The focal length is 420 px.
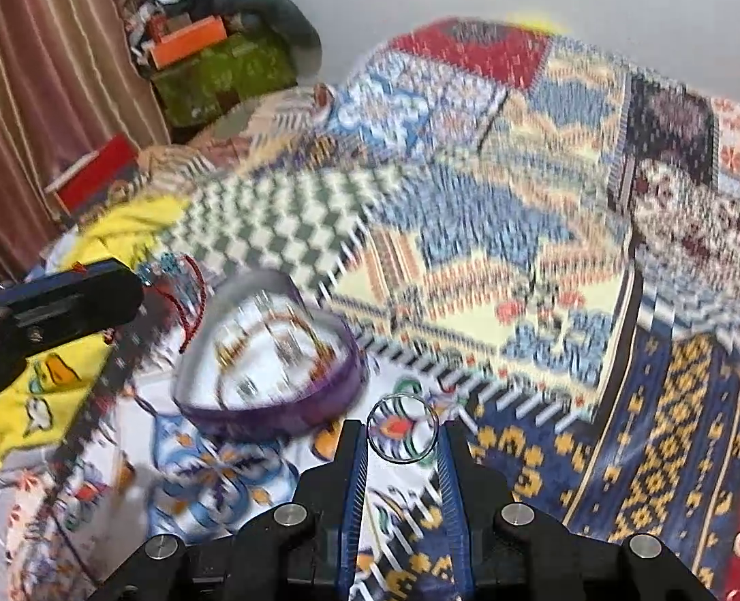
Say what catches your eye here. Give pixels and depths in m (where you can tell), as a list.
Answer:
- heart-shaped tin (273, 413): 0.189 m
- clear ring (403, 430)

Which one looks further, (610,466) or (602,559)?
(610,466)

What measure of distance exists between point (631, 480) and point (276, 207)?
28.5 centimetres

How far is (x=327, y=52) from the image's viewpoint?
1.495 meters

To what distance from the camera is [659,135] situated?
419 millimetres

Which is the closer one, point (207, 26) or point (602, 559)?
point (602, 559)

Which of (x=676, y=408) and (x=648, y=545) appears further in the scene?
(x=676, y=408)

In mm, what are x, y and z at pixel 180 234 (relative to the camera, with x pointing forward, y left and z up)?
(387, 188, 67)

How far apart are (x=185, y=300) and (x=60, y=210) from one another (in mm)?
1046

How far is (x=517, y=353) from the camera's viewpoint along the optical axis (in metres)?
0.193

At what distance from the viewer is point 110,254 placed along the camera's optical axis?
1.514ft

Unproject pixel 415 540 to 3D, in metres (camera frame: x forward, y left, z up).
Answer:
(0.162, -0.019, -0.104)

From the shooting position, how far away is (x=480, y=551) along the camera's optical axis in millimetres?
65

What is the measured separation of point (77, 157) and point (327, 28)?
1.147m

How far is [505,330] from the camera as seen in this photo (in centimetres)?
20.4

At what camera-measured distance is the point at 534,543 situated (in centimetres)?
6.2

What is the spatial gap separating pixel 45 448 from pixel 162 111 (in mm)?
1603

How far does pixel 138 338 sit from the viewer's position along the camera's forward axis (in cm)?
28.6
